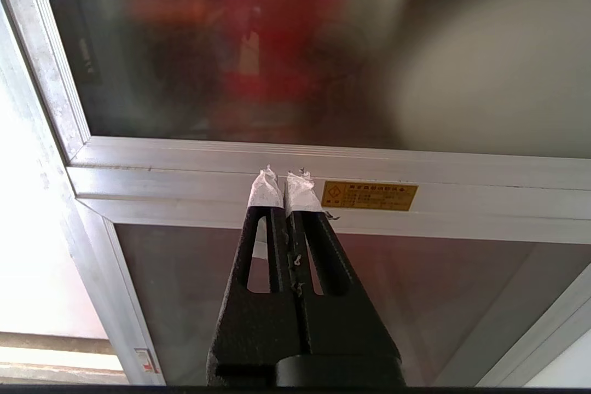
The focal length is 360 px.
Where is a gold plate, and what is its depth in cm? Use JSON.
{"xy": [369, 196], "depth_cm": 39.1}
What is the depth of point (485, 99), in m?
0.313
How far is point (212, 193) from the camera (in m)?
0.401
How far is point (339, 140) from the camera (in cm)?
35.1
